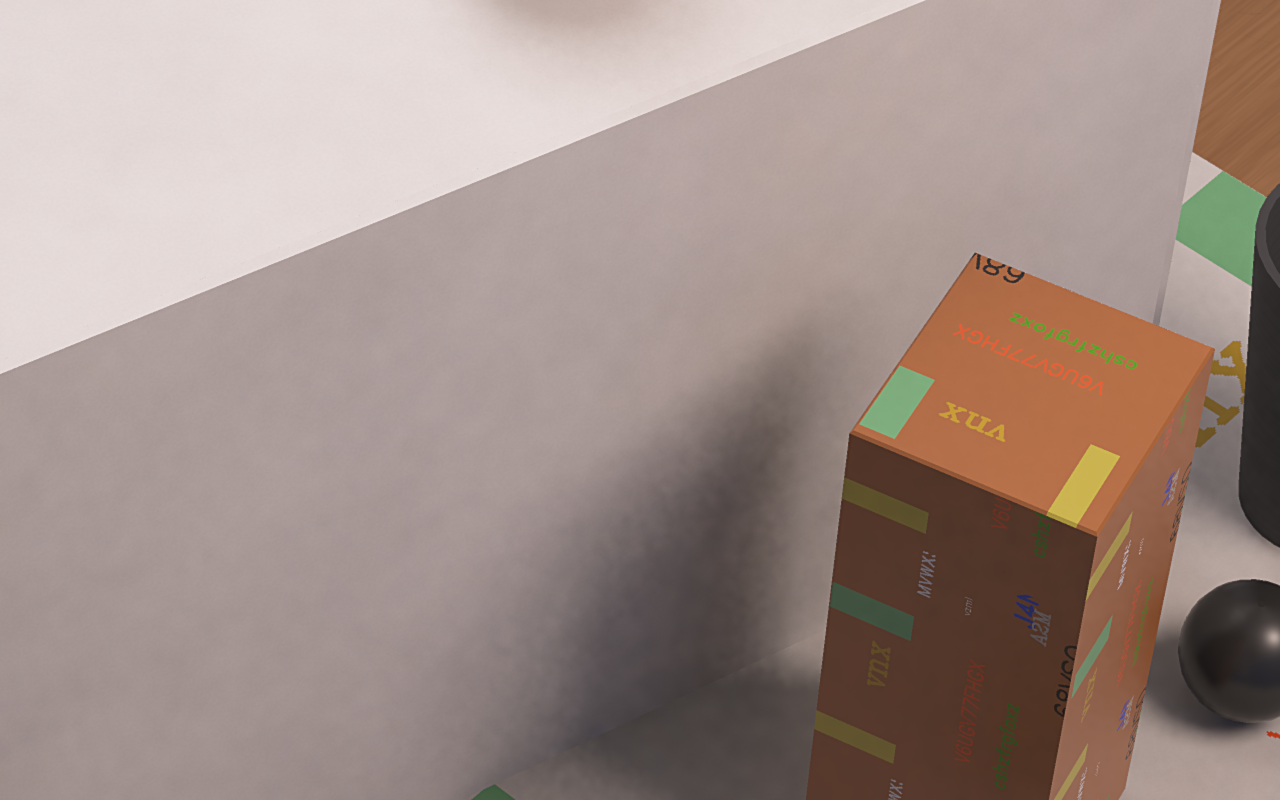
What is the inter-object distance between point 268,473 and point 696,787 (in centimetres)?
21.7

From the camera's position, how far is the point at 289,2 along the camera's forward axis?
1.144 metres

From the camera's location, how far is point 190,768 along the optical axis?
47.23 inches

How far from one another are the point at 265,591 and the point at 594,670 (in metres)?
0.146

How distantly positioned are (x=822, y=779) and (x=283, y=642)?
0.161 m

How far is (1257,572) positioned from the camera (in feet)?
4.462

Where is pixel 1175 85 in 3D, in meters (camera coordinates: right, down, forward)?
(0.152, -0.089, 1.247)

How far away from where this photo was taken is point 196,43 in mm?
1131

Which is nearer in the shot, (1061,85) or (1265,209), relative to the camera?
(1061,85)

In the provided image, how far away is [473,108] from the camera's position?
1.120 meters

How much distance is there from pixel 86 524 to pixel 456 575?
138mm

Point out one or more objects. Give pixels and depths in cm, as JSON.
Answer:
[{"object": "ball", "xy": [1234, 650], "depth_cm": 129.0}]

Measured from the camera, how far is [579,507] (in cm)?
122.1

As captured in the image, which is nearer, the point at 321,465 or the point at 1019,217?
the point at 321,465

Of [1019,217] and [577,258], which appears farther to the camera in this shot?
[1019,217]

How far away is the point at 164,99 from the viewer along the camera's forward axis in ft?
3.663

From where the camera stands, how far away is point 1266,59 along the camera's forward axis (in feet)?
8.489

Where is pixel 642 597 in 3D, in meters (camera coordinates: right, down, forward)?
(0.001, 0.057, 1.268)
